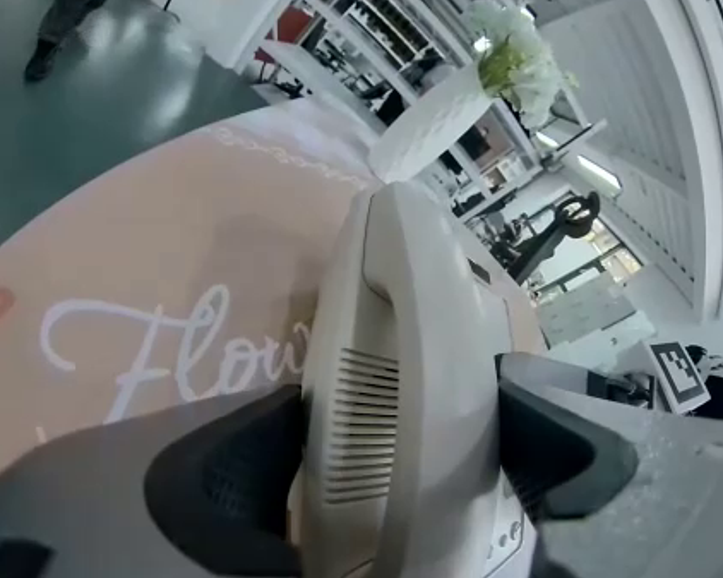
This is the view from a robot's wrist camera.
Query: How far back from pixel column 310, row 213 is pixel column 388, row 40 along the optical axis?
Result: ~3.92 m.
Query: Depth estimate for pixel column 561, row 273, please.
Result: ~4.15 m.
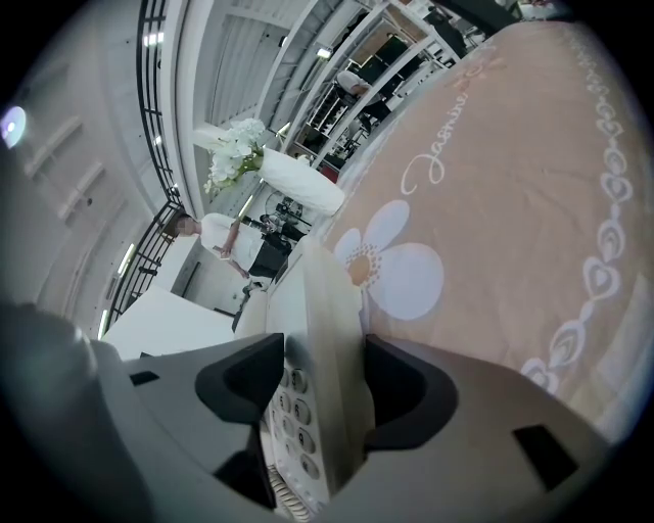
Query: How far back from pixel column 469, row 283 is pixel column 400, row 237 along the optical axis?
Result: ~0.06 m.
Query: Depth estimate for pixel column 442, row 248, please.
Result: ~0.09 m.
